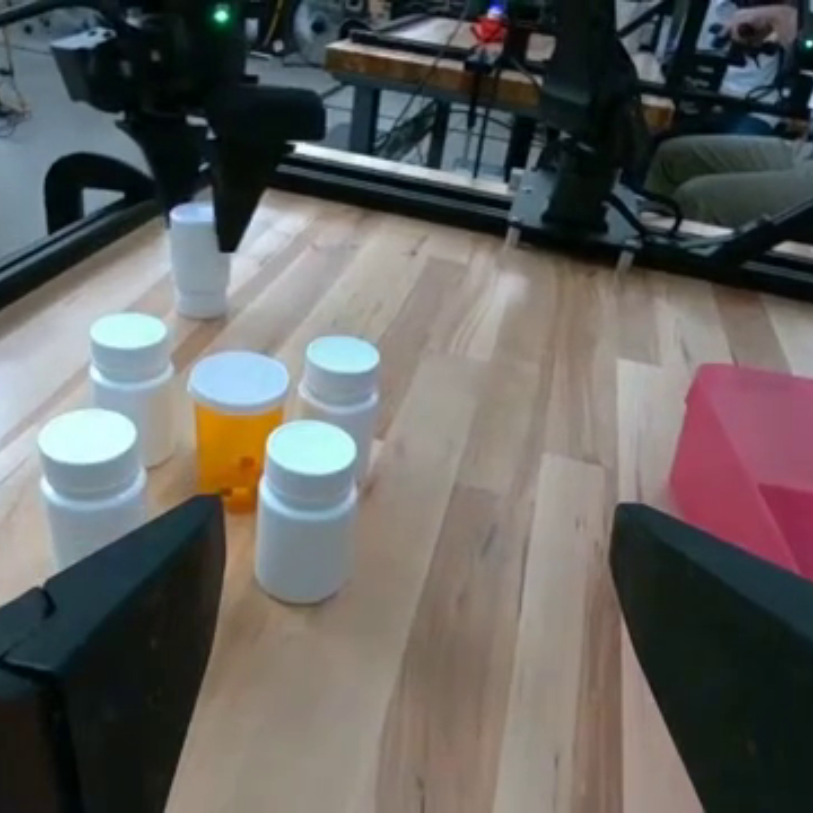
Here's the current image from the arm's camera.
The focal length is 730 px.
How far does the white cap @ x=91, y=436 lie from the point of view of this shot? Approximately 27.6 cm.
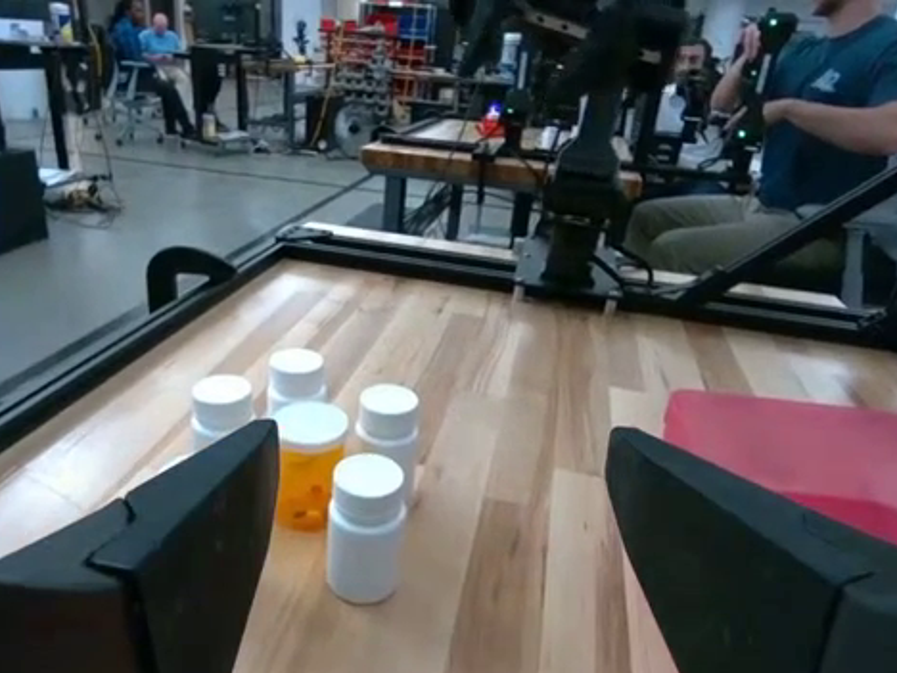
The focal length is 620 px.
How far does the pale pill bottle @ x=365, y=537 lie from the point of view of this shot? Approximately 30.6 cm.
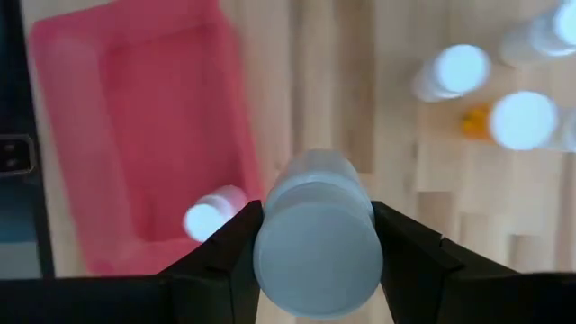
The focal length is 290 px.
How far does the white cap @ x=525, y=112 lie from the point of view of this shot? Approximately 22.1 cm.
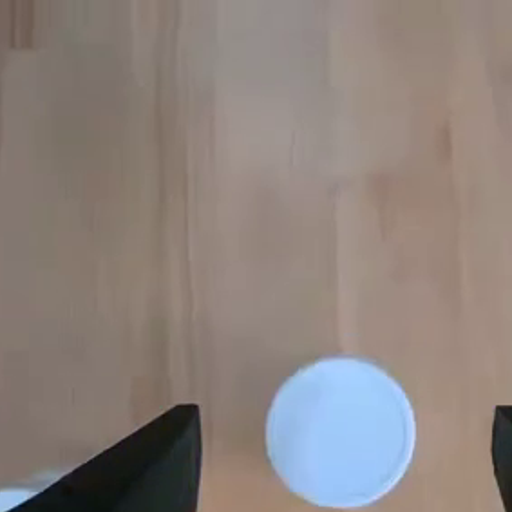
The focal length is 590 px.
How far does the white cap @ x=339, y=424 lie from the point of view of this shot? Approximately 13.6 cm.
